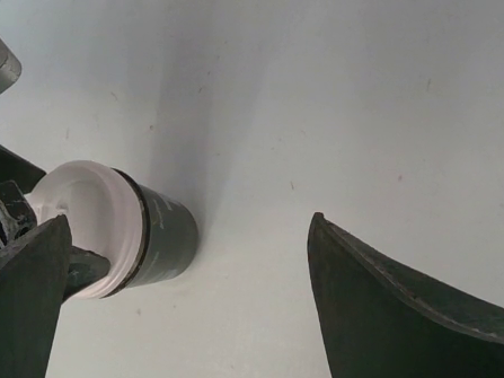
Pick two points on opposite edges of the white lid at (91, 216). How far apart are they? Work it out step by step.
Real span ~ 8.4 cm
Edges: (65, 164), (123, 279)
Span in the image = sqrt((123 - 65)**2 + (279 - 164)**2) = 129 px
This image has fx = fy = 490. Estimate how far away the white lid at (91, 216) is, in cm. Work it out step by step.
Depth = focal length * real span / span in the image = 490 * 8.4 / 129 = 31.9 cm
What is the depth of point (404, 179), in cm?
32.6
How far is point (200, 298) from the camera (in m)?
0.39
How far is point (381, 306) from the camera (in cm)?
9.2
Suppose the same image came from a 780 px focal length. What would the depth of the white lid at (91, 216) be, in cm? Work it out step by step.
Depth = focal length * real span / span in the image = 780 * 8.4 / 129 = 50.8 cm
